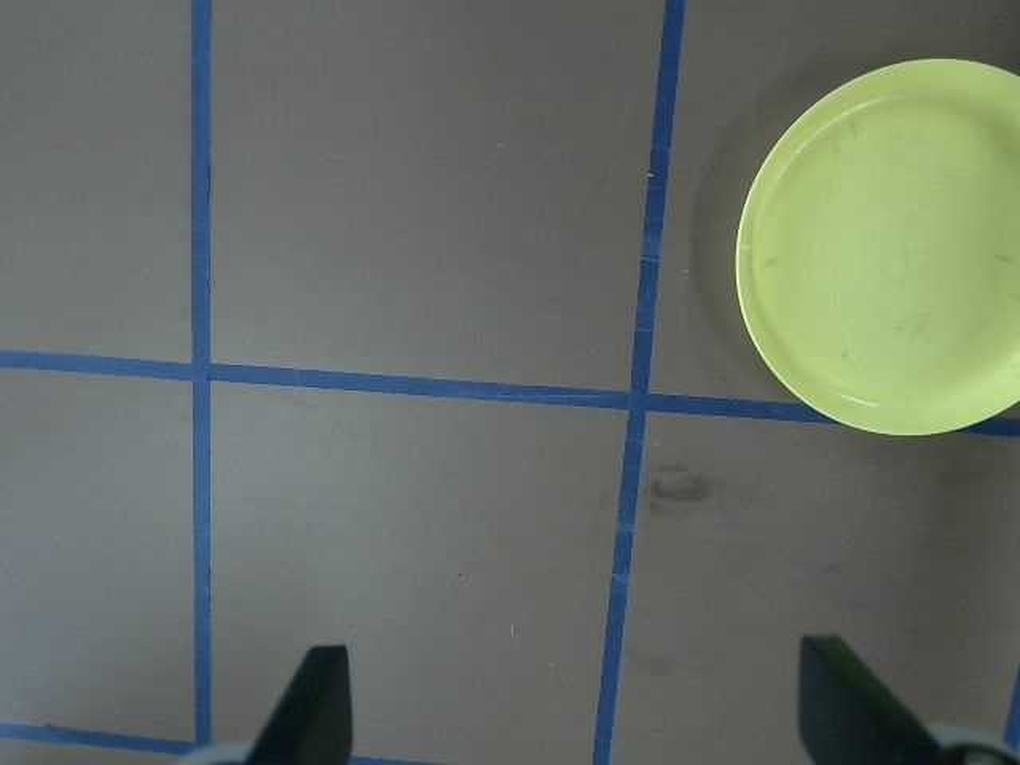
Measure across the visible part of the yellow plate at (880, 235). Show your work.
True span ≈ 17.9 cm
Edge pixels: (878, 70), (878, 431)
Span in pixels = 431 - 70 = 361 px
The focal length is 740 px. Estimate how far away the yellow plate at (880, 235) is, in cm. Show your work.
Distance = focal length · true span / span in pixels = 740 · 17.9 / 361 = 36.7 cm
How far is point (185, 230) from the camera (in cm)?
39.8
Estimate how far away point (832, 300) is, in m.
0.385
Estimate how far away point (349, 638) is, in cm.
43.7
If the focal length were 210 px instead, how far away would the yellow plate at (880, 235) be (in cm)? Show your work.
Distance = focal length · true span / span in pixels = 210 · 17.9 / 361 = 10.4 cm
